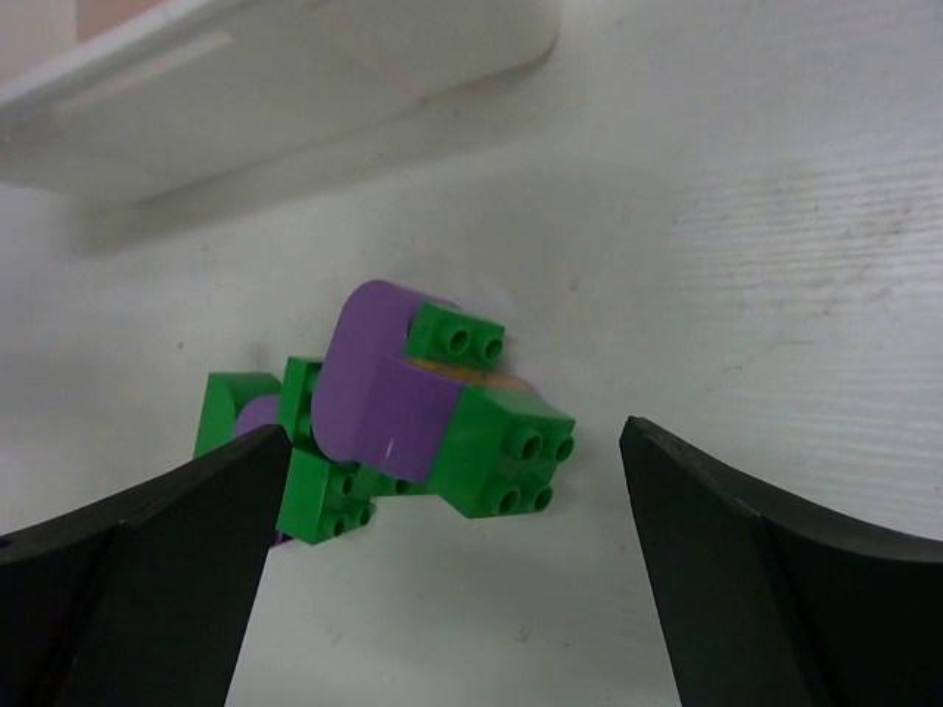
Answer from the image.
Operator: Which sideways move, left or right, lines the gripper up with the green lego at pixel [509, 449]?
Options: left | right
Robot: right
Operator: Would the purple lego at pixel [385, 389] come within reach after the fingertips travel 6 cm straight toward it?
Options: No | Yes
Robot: Yes
